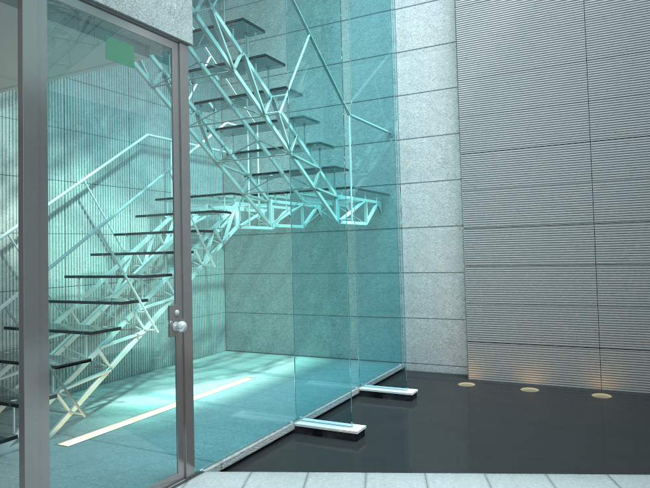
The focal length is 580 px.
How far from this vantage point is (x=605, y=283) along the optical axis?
435 centimetres

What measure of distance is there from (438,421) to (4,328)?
9.55ft

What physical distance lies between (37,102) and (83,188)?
0.36 m

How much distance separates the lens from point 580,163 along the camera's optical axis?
174 inches

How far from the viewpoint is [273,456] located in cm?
316

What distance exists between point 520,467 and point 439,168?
2821 mm

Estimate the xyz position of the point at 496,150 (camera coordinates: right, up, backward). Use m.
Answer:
(1.40, 0.76, -4.72)

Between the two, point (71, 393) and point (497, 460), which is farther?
point (497, 460)

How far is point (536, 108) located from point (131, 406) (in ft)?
12.1

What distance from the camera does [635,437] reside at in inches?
130

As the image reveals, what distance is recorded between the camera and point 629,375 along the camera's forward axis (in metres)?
4.27

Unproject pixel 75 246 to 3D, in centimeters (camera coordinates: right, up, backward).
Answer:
(-95, -1, -222)

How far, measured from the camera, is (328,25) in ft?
11.5

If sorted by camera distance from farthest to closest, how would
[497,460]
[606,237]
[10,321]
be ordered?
[606,237]
[10,321]
[497,460]

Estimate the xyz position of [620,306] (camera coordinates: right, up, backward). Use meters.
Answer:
(2.18, -0.46, -4.30)

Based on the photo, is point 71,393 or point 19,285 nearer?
point 19,285

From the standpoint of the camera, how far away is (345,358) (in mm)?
3450

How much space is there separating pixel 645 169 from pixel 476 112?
133 cm

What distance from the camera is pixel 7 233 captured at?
3947 millimetres

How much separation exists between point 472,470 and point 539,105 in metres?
2.92

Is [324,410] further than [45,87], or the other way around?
[324,410]

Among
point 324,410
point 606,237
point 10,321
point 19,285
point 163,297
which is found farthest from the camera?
point 606,237

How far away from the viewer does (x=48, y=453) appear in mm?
2100
